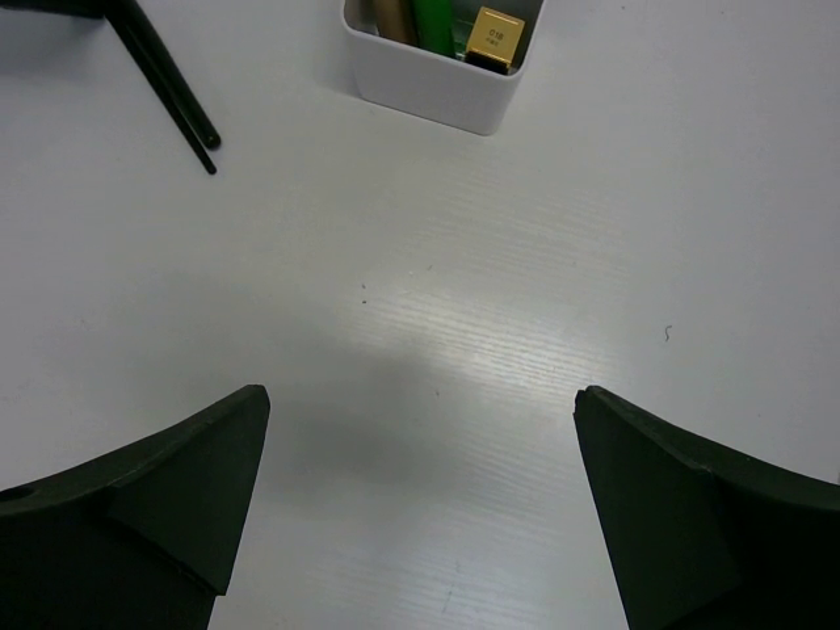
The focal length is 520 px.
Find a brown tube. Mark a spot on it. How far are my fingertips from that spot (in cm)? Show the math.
Where the fingertips would meet: at (419, 396), depth ~ 14.9 cm
Brown tube: at (395, 22), depth ~ 26.5 cm
Ahead = object depth - fingertip depth = 26.5 - 14.9 = 11.6 cm
Right of the fingertips ~ -1.5 cm
Down from the fingertips ~ -17.6 cm
Straight-line distance = sqrt(ahead**2 + right**2 + down**2) = sqrt(11.6**2 + (-1.5)**2 + (-17.6)**2) = 21.1 cm
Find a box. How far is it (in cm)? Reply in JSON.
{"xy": [410, 79], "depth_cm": 27.8}
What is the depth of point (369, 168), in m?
0.32
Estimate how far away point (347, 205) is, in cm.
31.4
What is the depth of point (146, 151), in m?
0.31
